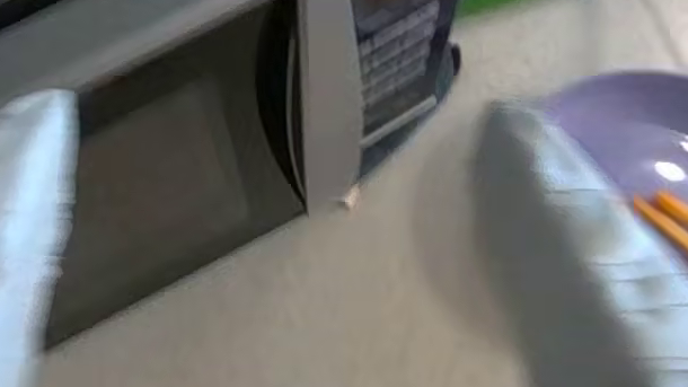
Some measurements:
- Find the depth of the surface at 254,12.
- From the viewpoint of this photo, the surface at 254,12 is 24.7 centimeters away.
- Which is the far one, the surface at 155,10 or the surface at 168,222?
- Of the surface at 155,10 and the surface at 168,222, the one farther from the camera is the surface at 168,222.
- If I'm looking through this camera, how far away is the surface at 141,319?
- The range from the camera to the surface at 141,319 is 47.7 centimeters.
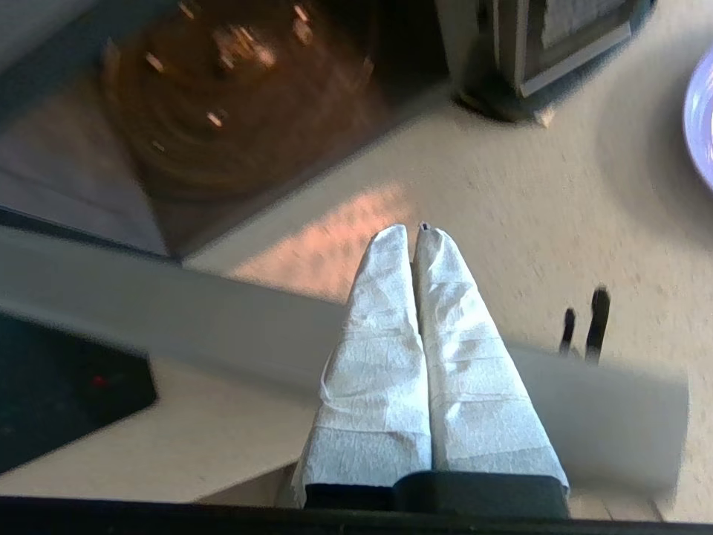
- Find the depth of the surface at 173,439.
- From the viewpoint of this photo, the surface at 173,439 is 46.4 centimeters away.
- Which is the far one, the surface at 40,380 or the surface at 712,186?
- Of the surface at 40,380 and the surface at 712,186, the one farther from the camera is the surface at 40,380.
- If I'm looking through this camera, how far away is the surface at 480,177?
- The range from the camera to the surface at 480,177 is 41.4 centimeters.
